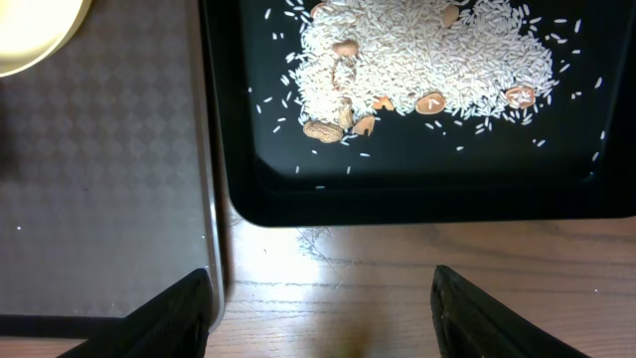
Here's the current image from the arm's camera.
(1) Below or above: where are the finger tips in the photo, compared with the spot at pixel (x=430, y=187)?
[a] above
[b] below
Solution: [b] below
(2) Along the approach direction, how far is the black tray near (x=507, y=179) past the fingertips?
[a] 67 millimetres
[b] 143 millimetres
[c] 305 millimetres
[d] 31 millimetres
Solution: [b] 143 millimetres
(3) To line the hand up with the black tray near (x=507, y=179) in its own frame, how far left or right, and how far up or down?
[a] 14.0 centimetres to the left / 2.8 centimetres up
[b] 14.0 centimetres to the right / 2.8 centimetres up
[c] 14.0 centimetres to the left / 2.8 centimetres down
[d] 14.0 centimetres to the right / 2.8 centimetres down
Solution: [d] 14.0 centimetres to the right / 2.8 centimetres down
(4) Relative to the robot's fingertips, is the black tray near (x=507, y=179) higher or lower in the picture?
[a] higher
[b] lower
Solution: [a] higher
